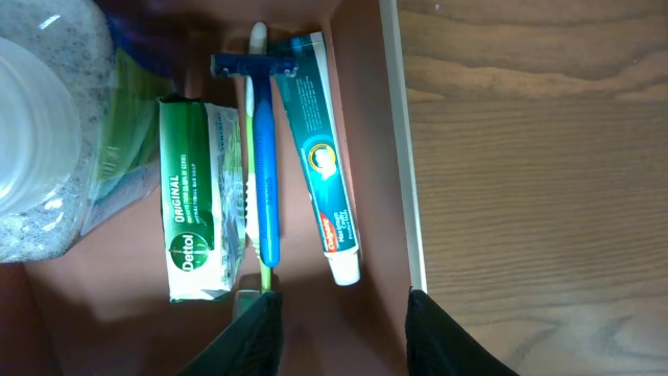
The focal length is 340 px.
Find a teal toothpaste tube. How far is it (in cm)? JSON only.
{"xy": [305, 88], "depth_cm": 18.7}
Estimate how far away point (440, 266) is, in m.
0.240
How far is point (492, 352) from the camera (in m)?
0.264
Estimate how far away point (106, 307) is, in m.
0.195
